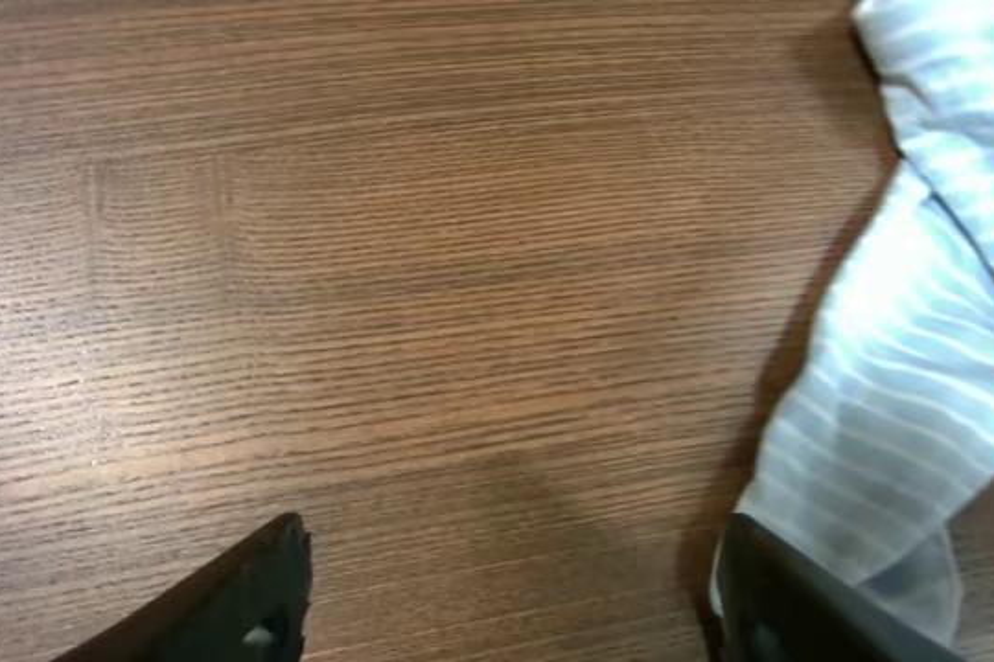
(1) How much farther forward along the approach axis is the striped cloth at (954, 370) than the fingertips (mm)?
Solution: 107 mm
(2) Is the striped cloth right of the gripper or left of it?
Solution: right
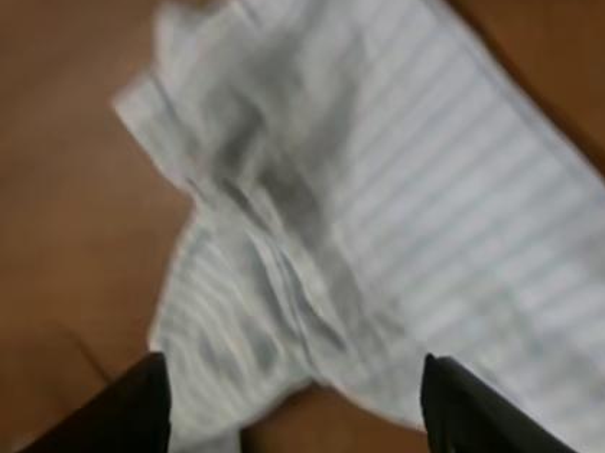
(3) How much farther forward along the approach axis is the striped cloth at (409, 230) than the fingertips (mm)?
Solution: 79 mm
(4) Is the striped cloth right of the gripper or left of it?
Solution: right
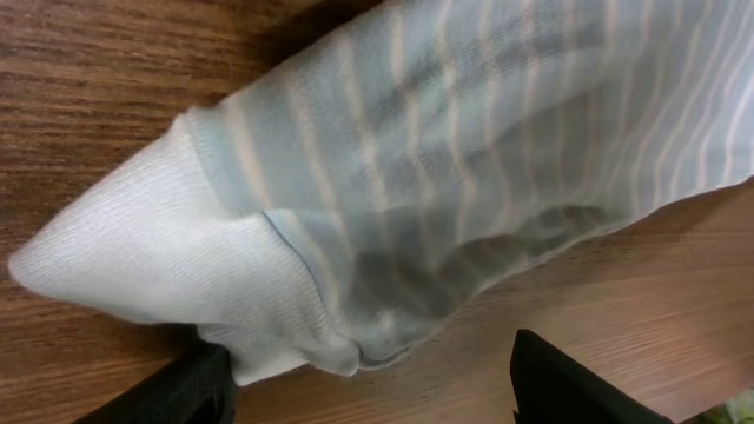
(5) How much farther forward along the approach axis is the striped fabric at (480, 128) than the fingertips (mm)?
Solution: 14 mm
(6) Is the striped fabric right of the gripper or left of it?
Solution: right
